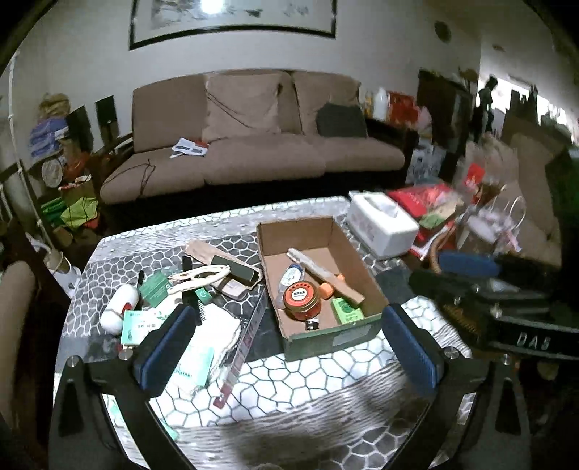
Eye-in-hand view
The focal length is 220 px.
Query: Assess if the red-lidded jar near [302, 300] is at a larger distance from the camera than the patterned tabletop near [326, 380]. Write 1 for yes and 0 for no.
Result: 1
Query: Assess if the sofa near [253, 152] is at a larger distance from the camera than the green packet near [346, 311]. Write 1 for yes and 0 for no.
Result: 1
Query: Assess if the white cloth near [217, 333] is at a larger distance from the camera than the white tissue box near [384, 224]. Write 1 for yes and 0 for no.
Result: 0
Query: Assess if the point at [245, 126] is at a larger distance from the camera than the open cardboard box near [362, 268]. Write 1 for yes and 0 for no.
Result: 1
